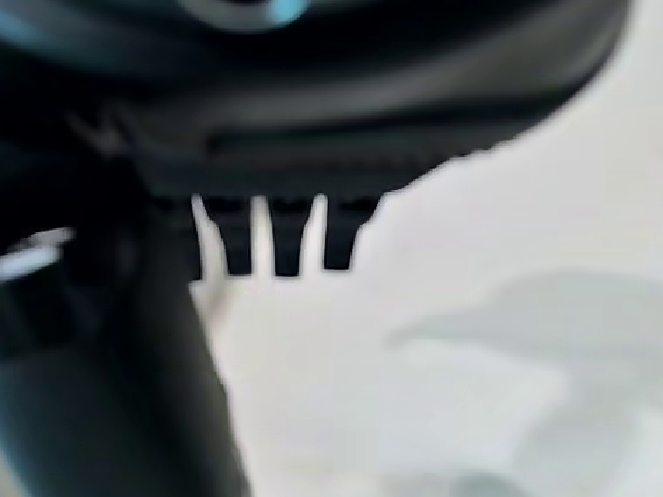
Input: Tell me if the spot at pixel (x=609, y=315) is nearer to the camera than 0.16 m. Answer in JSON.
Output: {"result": false}
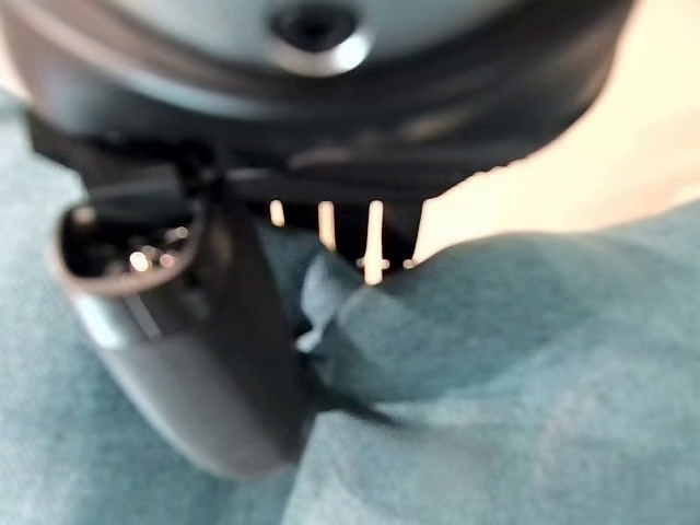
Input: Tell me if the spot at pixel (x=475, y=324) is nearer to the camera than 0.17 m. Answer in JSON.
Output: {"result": true}
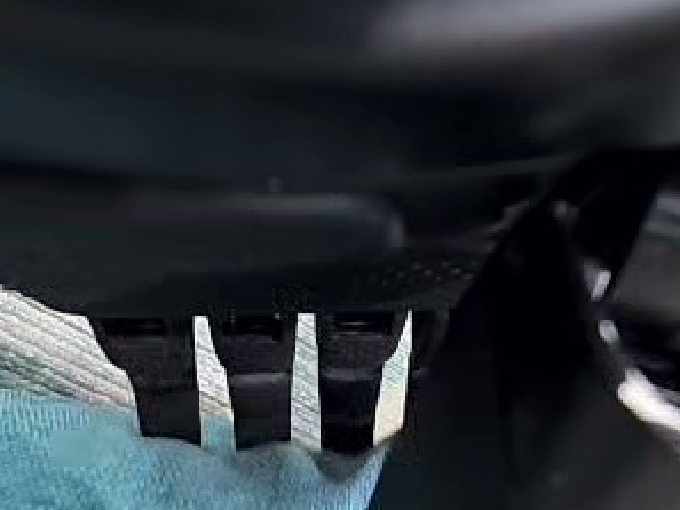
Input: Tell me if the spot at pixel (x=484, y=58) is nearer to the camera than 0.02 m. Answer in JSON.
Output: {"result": false}
